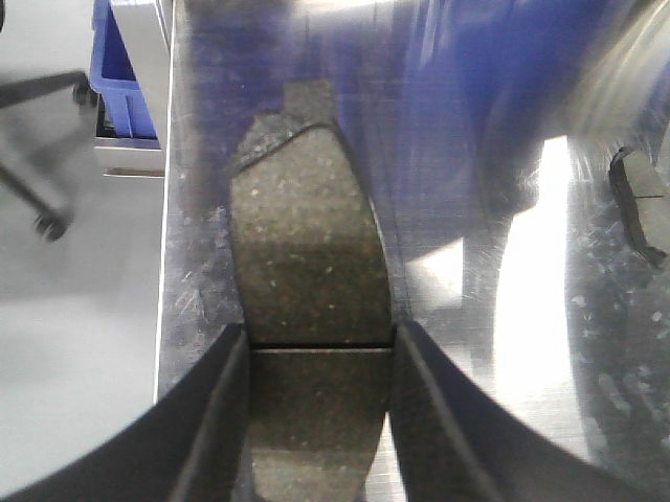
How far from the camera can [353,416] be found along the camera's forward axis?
0.119 meters

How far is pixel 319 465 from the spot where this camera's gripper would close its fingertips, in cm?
2.9

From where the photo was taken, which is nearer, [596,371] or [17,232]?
[596,371]

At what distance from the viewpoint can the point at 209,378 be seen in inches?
3.58

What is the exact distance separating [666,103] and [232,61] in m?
0.425

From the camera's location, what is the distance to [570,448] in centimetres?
37.8

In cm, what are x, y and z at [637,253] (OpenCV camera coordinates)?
(26.8, 2.2, 44.3)

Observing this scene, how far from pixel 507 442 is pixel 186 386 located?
52mm

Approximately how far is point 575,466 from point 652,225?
1.488ft

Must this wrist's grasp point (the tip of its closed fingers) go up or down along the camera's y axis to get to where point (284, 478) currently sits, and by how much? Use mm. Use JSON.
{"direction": "down", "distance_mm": 32}

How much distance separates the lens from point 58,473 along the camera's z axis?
64 millimetres

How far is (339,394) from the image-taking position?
11.7cm

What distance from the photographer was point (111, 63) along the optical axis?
0.867m

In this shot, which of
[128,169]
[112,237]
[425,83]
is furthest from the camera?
[112,237]

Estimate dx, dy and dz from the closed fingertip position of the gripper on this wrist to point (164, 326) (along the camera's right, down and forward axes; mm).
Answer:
(-115, 42, 255)

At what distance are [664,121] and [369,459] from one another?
521 mm

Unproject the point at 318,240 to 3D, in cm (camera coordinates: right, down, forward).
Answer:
(-0.1, 0.2, 10.6)

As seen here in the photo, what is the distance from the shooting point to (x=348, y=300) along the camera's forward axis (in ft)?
0.360

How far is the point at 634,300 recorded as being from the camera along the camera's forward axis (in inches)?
16.79

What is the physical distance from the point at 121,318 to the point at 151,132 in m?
0.455

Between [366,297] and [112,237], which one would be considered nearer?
[366,297]

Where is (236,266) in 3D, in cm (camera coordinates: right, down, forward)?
(-1.8, 0.8, 10.9)

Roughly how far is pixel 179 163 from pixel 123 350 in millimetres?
863

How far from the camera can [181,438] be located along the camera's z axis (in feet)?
0.239

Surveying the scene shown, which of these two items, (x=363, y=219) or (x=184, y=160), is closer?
(x=363, y=219)

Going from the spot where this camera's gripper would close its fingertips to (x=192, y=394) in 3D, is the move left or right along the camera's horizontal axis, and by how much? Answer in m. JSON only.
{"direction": "left", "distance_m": 0.022}

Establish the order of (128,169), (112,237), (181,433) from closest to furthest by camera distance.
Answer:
(181,433)
(128,169)
(112,237)
